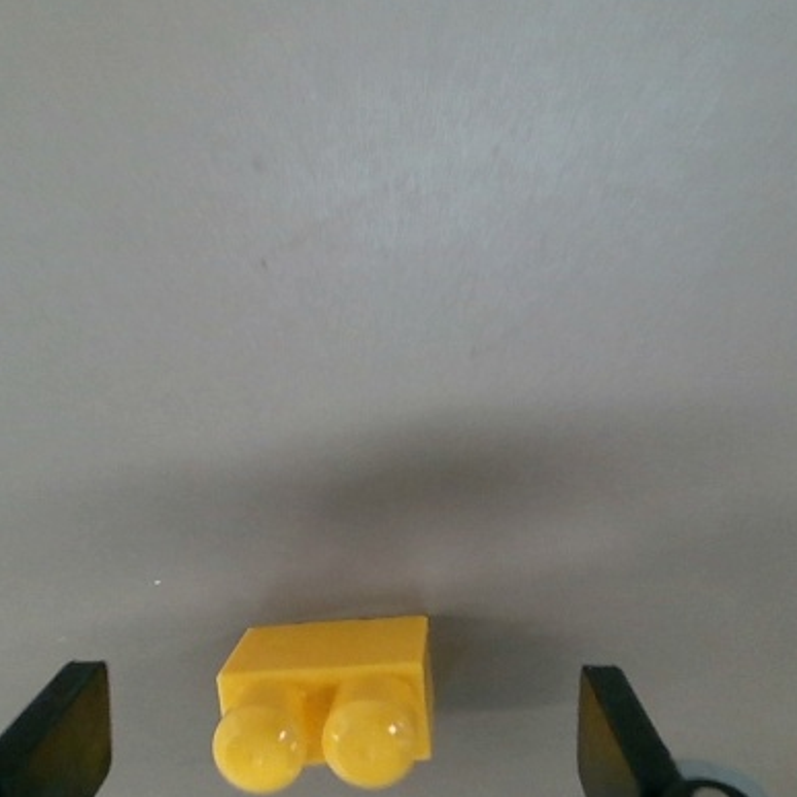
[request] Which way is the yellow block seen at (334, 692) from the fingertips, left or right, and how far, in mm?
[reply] left by 9 mm
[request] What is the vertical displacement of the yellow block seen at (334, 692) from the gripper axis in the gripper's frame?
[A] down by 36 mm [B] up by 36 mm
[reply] A
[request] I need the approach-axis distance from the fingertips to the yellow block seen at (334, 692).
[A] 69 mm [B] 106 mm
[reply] A
